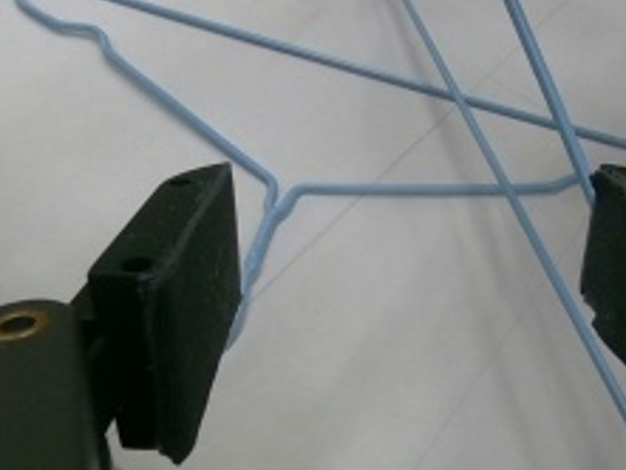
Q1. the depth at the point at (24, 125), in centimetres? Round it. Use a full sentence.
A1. Relative to the camera, the point at (24, 125) sits at a depth of 31 cm.

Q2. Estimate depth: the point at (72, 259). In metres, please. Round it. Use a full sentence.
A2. In camera coordinates, the point at (72, 259) has a depth of 0.27 m.

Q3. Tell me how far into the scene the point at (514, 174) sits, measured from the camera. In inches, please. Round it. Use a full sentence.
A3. The estimated depth of the point at (514, 174) from the camera is 12 in.

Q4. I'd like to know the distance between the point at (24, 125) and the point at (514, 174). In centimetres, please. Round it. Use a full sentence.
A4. The direct distance between the point at (24, 125) and the point at (514, 174) works out to 24 cm.

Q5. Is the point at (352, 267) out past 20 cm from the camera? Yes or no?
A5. Yes.

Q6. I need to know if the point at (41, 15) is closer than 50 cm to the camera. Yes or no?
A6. Yes.

